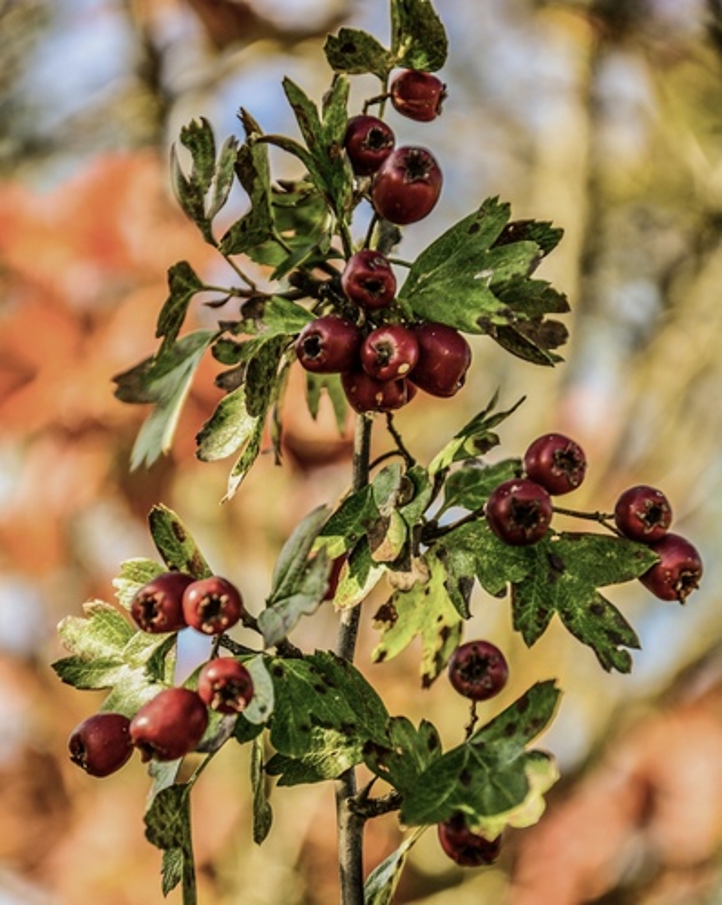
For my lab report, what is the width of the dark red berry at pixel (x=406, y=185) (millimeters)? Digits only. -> 10
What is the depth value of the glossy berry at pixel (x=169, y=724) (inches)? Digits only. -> 8.7
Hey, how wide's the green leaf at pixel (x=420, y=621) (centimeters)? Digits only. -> 1.4
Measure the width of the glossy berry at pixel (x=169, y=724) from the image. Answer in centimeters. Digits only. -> 0.9
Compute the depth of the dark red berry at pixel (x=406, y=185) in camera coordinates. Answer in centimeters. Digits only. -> 24.8
